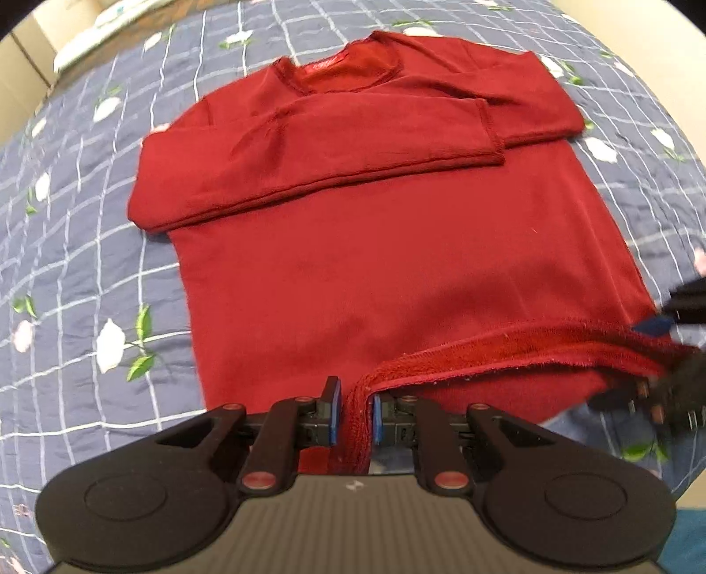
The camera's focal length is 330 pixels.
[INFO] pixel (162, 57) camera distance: 36.8 centimetres
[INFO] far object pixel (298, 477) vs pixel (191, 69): pixel (191, 69)
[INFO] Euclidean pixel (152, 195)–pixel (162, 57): 37.5 centimetres
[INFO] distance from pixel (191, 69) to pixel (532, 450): 55.9 centimetres
